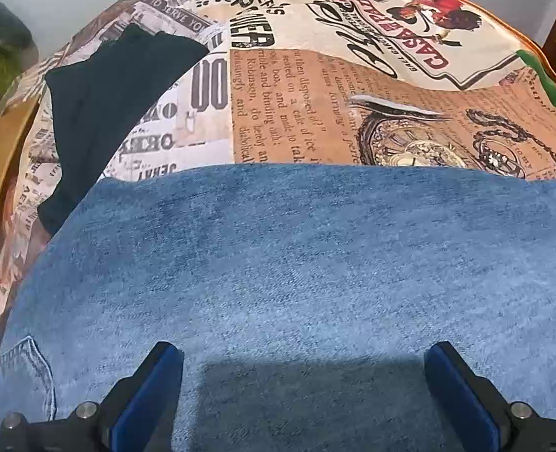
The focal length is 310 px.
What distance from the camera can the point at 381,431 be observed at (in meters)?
0.086

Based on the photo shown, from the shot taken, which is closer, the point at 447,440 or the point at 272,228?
the point at 447,440

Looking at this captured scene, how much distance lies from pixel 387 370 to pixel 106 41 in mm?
656

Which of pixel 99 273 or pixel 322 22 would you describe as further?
pixel 322 22

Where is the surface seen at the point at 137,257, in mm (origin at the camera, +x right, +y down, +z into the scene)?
(-73, 14, 147)

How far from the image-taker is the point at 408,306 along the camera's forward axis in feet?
0.405

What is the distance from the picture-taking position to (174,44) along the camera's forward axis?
259mm

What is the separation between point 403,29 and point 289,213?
0.421 meters

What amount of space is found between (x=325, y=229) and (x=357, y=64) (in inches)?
8.88

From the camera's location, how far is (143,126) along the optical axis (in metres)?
0.220

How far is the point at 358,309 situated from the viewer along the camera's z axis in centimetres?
12.3

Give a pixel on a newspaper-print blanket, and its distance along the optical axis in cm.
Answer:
(351, 102), 24.8 cm

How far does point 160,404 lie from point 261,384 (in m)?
0.038

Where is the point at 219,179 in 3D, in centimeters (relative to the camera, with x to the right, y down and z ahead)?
(-3.3, -2.6, 16.9)

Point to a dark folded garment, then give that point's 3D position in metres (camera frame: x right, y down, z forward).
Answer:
[102,109], at (-0.232, -0.159, 0.337)

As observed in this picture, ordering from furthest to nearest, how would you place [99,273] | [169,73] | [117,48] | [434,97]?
[117,48] > [434,97] > [169,73] > [99,273]

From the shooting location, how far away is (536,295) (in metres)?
0.124

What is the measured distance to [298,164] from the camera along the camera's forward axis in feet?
0.580

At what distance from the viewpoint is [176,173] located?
171 millimetres
